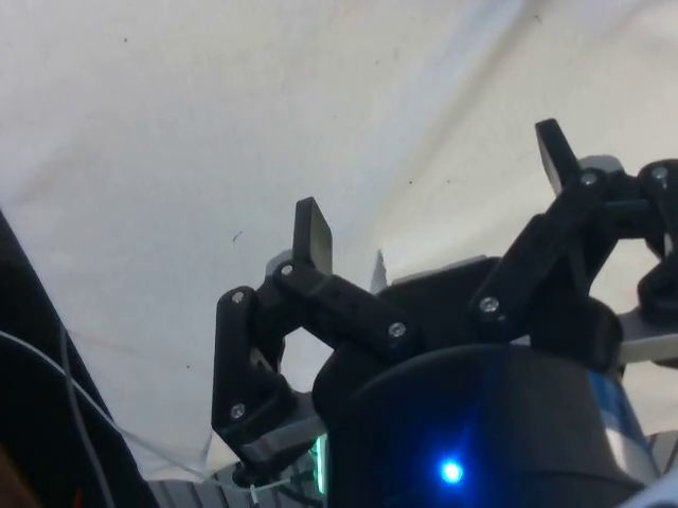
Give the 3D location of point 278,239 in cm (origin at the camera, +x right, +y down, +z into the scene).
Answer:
(-6.6, -2.7, 67.7)

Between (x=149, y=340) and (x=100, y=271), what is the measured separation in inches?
4.48

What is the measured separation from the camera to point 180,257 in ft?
2.26

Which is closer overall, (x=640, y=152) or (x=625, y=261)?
(x=640, y=152)

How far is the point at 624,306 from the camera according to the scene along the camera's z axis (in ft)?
2.46

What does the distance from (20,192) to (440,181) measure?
40.9 cm

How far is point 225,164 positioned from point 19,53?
19.3 cm

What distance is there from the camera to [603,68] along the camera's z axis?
1.857 feet

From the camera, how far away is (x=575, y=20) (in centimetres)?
53.9

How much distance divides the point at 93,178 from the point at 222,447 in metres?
0.44

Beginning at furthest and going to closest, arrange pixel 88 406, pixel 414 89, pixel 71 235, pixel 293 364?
1. pixel 88 406
2. pixel 293 364
3. pixel 71 235
4. pixel 414 89

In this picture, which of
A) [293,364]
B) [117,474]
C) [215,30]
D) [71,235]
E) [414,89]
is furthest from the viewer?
[117,474]

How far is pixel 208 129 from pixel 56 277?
0.26m

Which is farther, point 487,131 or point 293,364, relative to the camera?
point 293,364

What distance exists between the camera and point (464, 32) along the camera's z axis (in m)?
0.54

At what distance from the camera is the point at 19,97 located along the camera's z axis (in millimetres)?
570

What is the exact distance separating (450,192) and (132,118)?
0.31 meters

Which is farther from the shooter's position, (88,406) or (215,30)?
(88,406)

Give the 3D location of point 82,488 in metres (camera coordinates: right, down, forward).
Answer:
(-0.423, 0.365, 1.062)

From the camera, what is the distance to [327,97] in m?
0.58

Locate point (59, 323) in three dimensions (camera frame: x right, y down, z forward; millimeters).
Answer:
(-324, 67, 747)

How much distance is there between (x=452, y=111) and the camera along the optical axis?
1.928ft

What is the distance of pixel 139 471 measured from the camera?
3.118 feet
